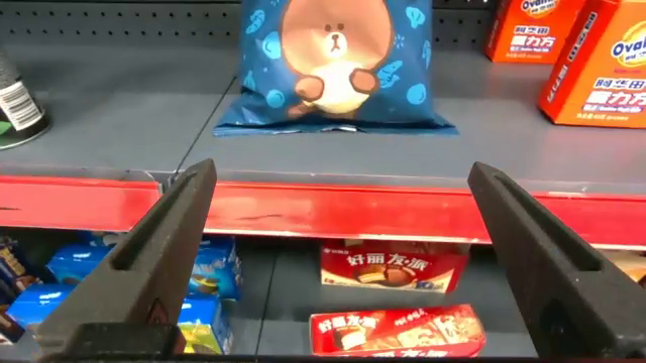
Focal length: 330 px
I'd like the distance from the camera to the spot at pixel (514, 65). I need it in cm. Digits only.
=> 43.4
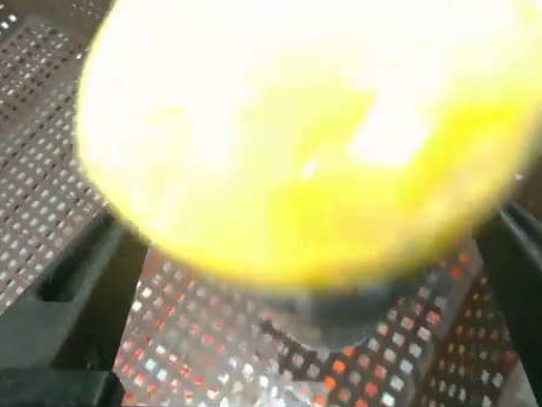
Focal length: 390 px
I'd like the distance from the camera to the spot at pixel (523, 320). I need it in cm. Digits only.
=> 9.2
